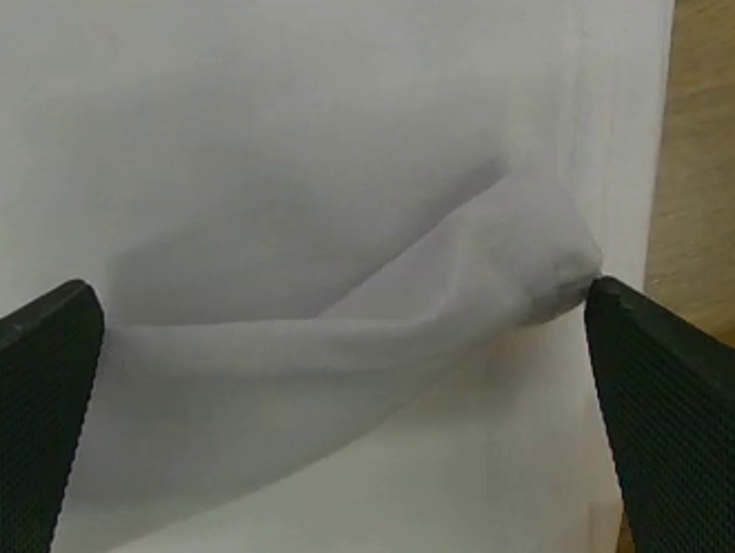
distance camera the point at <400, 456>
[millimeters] Roughly 176 millimeters.
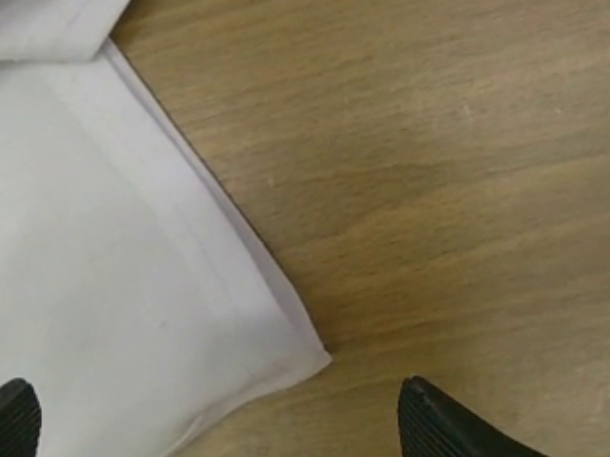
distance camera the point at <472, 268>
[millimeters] Roughly 214 millimeters.
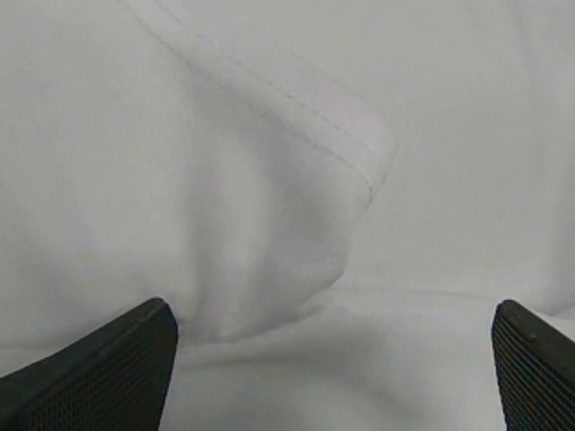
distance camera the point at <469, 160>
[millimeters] Roughly 217 millimeters.
